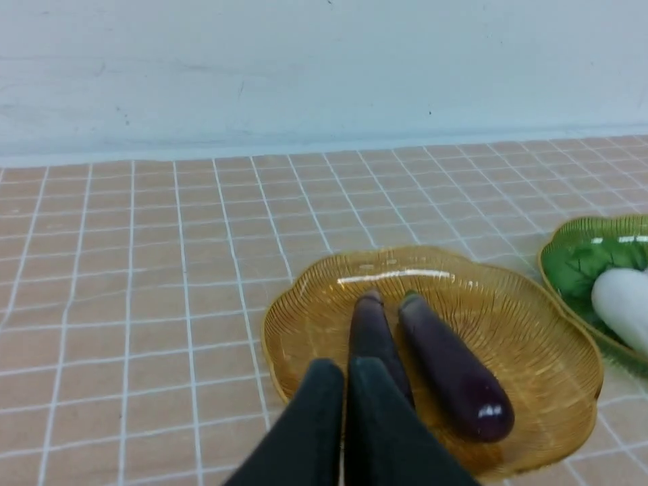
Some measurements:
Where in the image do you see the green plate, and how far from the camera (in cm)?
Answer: (580, 271), 56.3 centimeters
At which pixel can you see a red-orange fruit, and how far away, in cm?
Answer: Red-orange fruit not visible.
